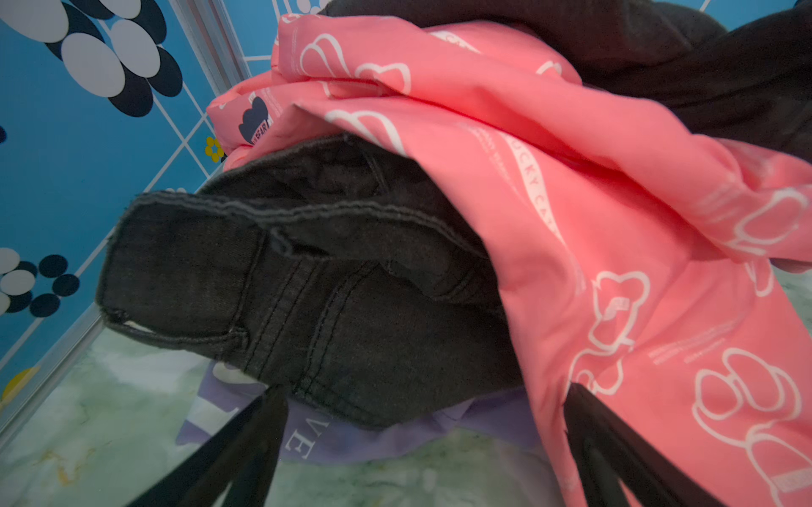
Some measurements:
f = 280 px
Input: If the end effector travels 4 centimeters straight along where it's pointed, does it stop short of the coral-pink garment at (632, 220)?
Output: No
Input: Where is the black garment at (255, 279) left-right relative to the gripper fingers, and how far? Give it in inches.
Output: 3.4 inches left, approximately.
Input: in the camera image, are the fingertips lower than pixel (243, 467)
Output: No.
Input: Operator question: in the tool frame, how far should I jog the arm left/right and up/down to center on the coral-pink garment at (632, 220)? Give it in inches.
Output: Shift 2.9 inches right and 1.9 inches up.
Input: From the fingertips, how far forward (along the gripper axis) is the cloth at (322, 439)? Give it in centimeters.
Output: Roughly 1.7 centimeters ahead of the tips.
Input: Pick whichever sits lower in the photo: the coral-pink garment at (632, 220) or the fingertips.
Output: In the photo, the fingertips appear lower than the coral-pink garment at (632, 220).
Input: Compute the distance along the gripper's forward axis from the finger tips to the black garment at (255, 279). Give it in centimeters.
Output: The black garment at (255, 279): 6.5 centimeters.
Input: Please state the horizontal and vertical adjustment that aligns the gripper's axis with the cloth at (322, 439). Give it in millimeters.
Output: The gripper should go 44 millimeters left and 48 millimeters down.
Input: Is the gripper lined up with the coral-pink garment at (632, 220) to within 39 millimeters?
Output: No
